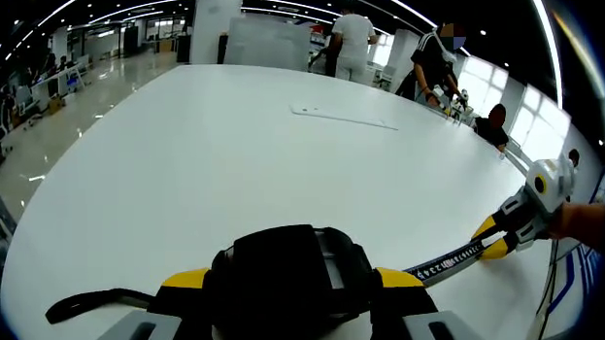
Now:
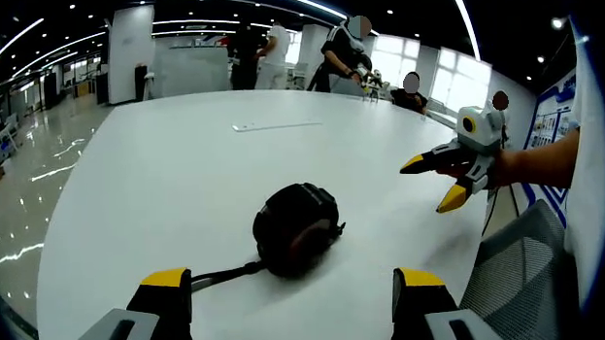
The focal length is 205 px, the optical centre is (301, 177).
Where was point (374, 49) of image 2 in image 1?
[463, 69]
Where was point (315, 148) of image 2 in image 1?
[377, 155]
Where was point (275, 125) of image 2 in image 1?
[339, 117]
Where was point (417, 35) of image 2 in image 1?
[506, 64]
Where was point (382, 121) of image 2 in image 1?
[458, 146]
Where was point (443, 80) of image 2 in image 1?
[524, 120]
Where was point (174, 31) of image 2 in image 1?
[265, 9]
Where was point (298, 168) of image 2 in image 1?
[346, 176]
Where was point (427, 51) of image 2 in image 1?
[514, 85]
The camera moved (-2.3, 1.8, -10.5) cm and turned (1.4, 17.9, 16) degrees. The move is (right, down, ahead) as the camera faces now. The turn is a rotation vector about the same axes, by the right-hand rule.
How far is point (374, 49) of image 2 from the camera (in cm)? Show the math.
Same point in image 1: (463, 69)
Lens distortion: too large to triangulate
Depth by eye ≈ 527.7 cm
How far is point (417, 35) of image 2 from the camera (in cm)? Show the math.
Same point in image 1: (506, 64)
Lens distortion: too large to triangulate
Depth by eye ≈ 401.6 cm
